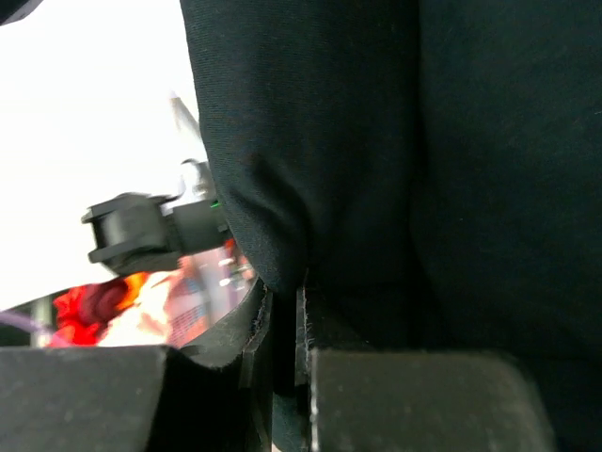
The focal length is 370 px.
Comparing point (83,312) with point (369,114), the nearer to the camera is point (369,114).
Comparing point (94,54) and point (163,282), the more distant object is point (163,282).
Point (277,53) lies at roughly 4 inches from the camera.
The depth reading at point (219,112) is 5 inches.
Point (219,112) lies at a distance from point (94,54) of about 22 inches.
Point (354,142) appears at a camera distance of 5 inches.
